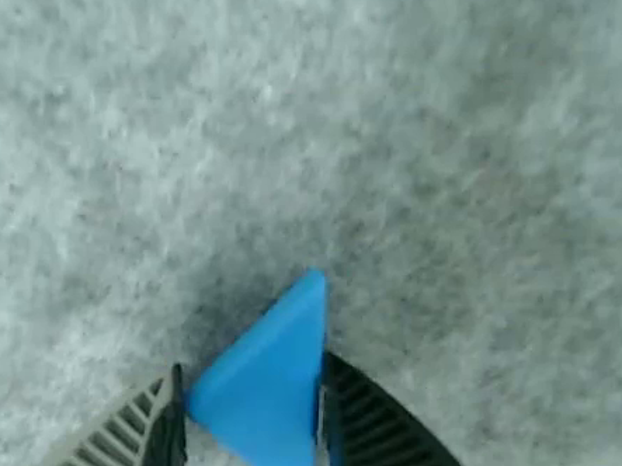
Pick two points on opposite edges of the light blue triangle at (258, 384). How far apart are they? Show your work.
Actual span: about 2.3 cm
Edge pixels: (195, 380), (319, 389)
Span in the image = sqrt((319 - 195)^2 + (389 - 380)^2) = 124 px
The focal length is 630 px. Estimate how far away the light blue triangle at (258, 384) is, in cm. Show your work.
Depth = focal length * actual span / span in the image = 630 * 2.3 / 124 = 11.7 cm
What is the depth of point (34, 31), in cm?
9.7
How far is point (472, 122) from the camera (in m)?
0.104
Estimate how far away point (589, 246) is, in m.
0.111
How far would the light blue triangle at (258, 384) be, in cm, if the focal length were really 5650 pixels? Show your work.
Depth = focal length * actual span / span in the image = 5650 * 2.3 / 124 = 104.8 cm
